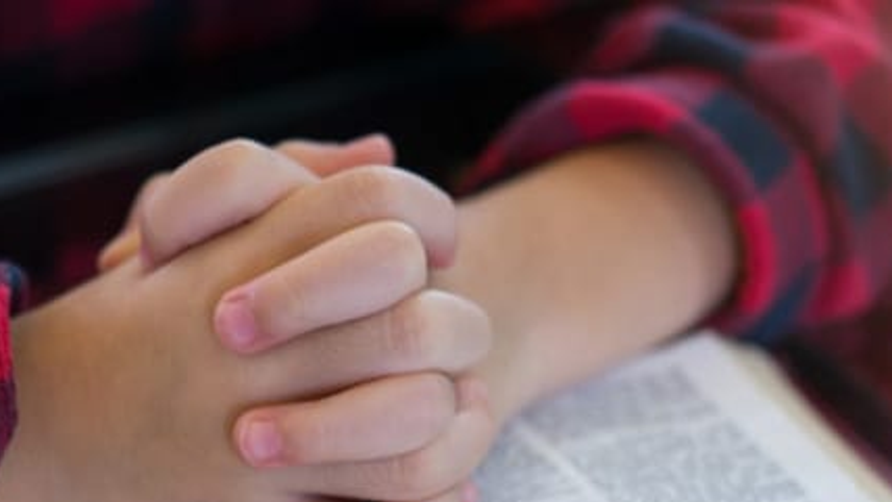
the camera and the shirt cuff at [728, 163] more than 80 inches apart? Nope.
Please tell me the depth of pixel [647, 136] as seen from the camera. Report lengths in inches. Approximately 32.8 inches.
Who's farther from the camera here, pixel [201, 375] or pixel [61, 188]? Pixel [61, 188].
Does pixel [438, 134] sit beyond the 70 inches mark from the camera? Nope.
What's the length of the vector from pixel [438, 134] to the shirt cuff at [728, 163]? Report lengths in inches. Approximately 5.4 inches.
